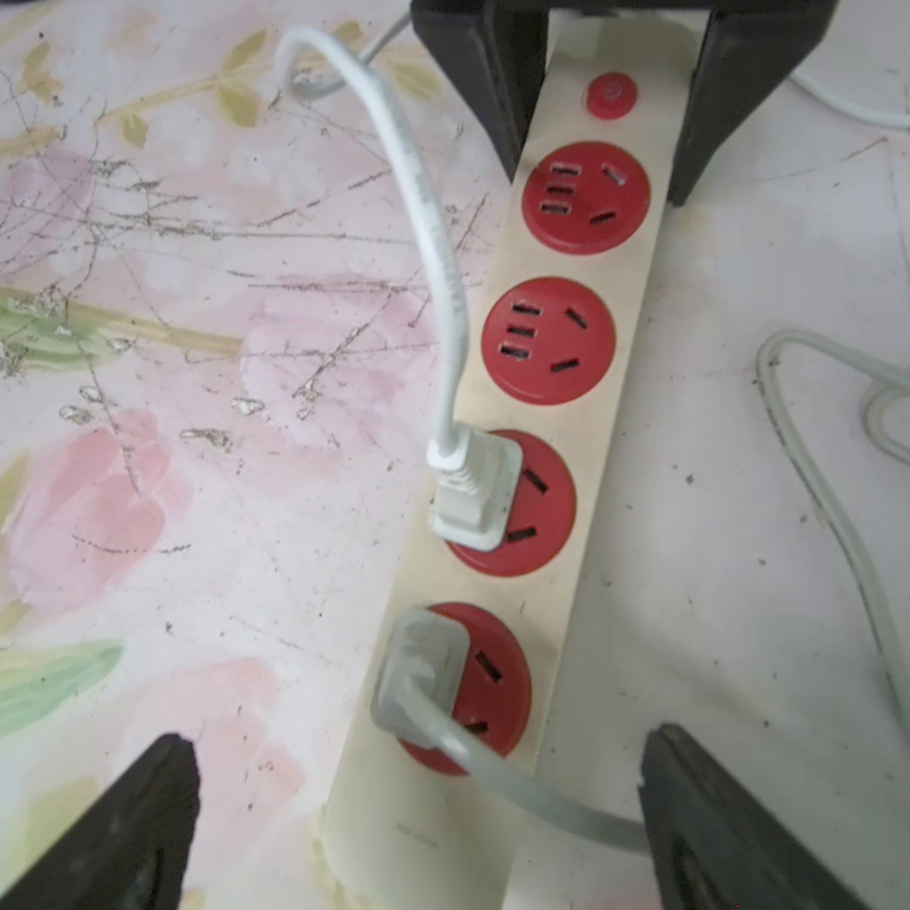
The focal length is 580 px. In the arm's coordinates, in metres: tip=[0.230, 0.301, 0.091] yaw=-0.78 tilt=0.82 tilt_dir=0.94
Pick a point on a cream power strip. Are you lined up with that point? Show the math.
Cream power strip: at (445, 854)
Where the gripper would land if it went straight down: (431, 746)
Error right in the picture ≈ -0.001 m
Error up in the picture ≈ -0.025 m
Picture right, in the arm's axes = (cos(yaw), sin(yaw)) = (cos(-0.78), sin(-0.78)) = (0.711, -0.703)
Picture up, in the arm's axes = (-sin(yaw), cos(yaw)) = (0.703, 0.711)
Move = error right × picture right + error up × picture up = -0.001 × (0.711, -0.703) + (-0.025) × (0.703, 0.711) = (-0.018, -0.017) m
Goal = tip + move = (0.230, 0.301) + (-0.018, -0.017) = (0.212, 0.284) m
Length of the move = √((-0.018)² + (-0.017)²) = 0.025 m
Lined up (within 0.02 m)? 0.025 ≥ 0.02, so no
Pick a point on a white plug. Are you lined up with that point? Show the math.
White plug: at (475, 494)
Where the gripper would land if it went straight down: (431, 746)
Error right in the picture ≈ 0.010 m
Error up in the picture ≈ 0.048 m
Picture right, in the arm's axes = (cos(yaw), sin(yaw)) = (cos(-0.78), sin(-0.78)) = (0.711, -0.703)
Picture up, in the arm's axes = (-sin(yaw), cos(yaw)) = (0.703, 0.711)
Move = error right × picture right + error up × picture up = 0.010 × (0.711, -0.703) + 0.048 × (0.703, 0.711) = (0.041, 0.027) m
Goal = tip + move = (0.230, 0.301) + (0.041, 0.027) = (0.271, 0.328) m
Length of the move = √(0.041² + 0.027²) = 0.049 m
Lined up (within 0.02 m)? 0.049 ≥ 0.02, so no
